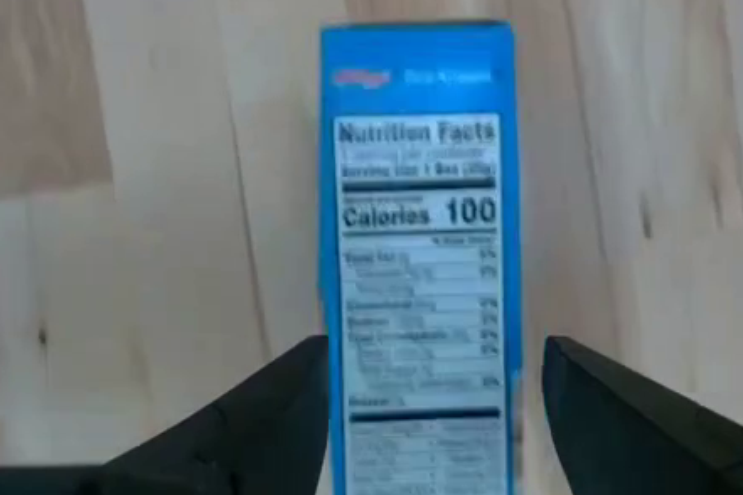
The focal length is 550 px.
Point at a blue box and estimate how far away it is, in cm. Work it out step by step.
Location: (416, 282)
Endpoints: (323, 294), (521, 290)
Span in the image = sqrt((521 - 323)^2 + (294 - 290)^2) = 198 px
True span ≈ 4.5 cm
Distance from the camera = focal length * true span / span in the image = 550 * 4.5 / 198 = 12.5 cm
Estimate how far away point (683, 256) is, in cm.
19.4
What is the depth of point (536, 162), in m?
0.192
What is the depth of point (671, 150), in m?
0.192
